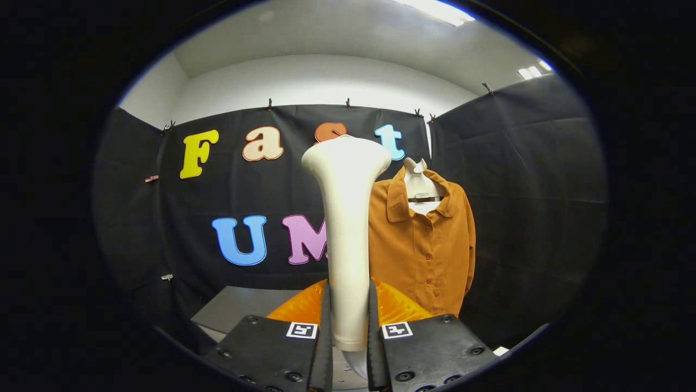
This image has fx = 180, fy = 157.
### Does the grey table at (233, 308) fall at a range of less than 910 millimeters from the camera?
yes

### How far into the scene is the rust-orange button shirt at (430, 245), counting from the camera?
468 millimeters

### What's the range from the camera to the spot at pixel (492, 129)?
663 millimeters

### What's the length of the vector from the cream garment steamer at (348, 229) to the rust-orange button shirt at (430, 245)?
426 millimeters

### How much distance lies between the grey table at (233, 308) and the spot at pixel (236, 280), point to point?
512 millimeters

